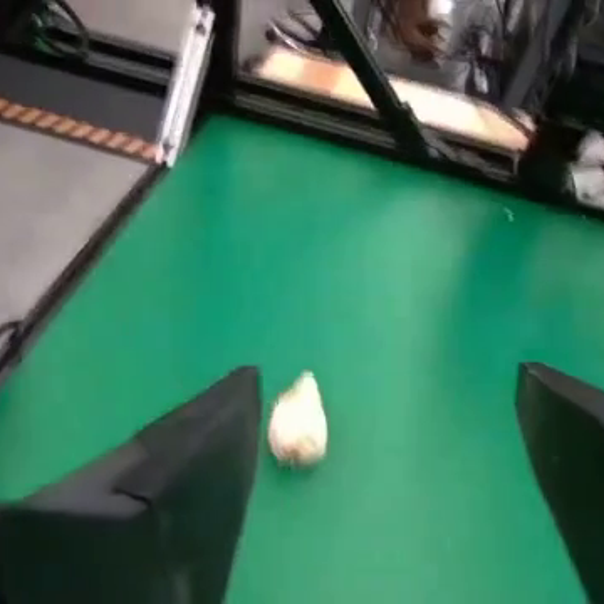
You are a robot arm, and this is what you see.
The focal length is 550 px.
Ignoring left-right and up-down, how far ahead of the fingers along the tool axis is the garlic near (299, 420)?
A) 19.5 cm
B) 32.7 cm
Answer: A)
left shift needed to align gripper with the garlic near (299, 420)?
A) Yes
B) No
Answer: A)
